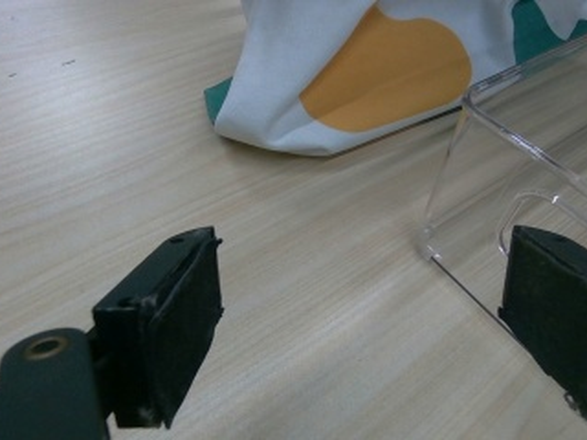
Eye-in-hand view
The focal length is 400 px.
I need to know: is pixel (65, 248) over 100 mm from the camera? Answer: yes
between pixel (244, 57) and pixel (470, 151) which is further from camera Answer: pixel (244, 57)
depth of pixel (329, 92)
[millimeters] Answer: 203
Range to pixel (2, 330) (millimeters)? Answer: 162
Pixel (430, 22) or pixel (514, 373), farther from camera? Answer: pixel (430, 22)
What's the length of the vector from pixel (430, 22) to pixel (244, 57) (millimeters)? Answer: 102
